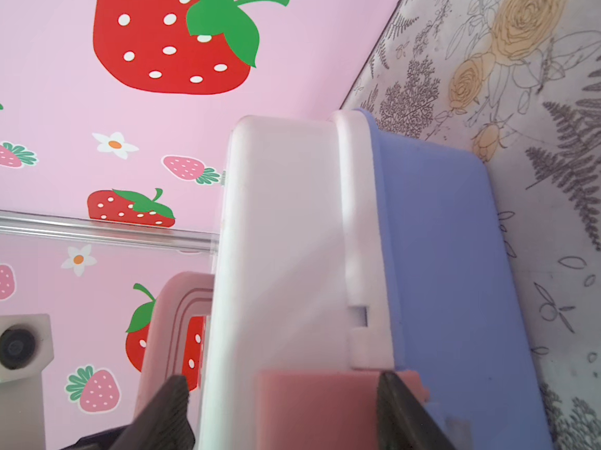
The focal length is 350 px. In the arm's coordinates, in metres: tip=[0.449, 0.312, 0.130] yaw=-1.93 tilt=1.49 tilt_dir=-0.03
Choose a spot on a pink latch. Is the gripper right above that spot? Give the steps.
Pink latch: pixel (307, 436)
Where the gripper would land: (306, 397)
Gap right in the image ≈ -0.005 m
Gap up in the image ≈ -0.008 m
Image right, in the arm's axes = (cos(yaw), sin(yaw)) = (cos(-1.93), sin(-1.93)) = (-0.352, -0.936)
Image up, in the arm's axes = (-sin(yaw), cos(yaw)) = (0.936, -0.352)
Move = gap right · image right + gap up · image up = -0.005 · (-0.352, -0.936) + (-0.008) · (0.936, -0.352) = (-0.006, 0.007) m
Goal = tip + move = (0.449, 0.312) + (-0.006, 0.007) = (0.443, 0.319) m
Distance to move = √((-0.006)² + 0.007²) = 0.009 m
Lined up (within 0.02 m)? 0.009 < 0.02, so yes
